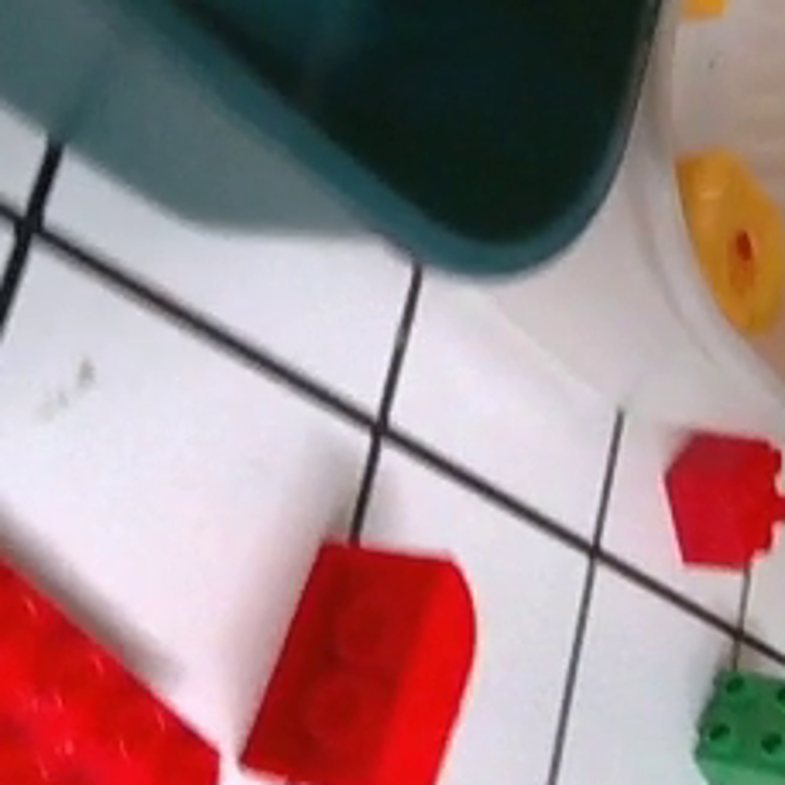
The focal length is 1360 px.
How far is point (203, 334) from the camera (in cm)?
24.9
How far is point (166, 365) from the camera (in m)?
0.24
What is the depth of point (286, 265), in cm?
26.6
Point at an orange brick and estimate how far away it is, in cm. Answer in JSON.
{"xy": [728, 227], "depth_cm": 34.5}
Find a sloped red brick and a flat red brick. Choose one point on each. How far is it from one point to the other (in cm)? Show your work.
Sloped red brick: pixel (368, 677), depth: about 25.0 cm
Flat red brick: pixel (8, 718), depth: about 19.0 cm
Difference across the image: about 5.3 cm
Depth difference = 25.0 - 19.0 = 6.0 cm
Distance = sqrt(difference across the image^2 + depth difference^2) = sqrt(5.3^2 + 6.0^2) = 8.0 cm
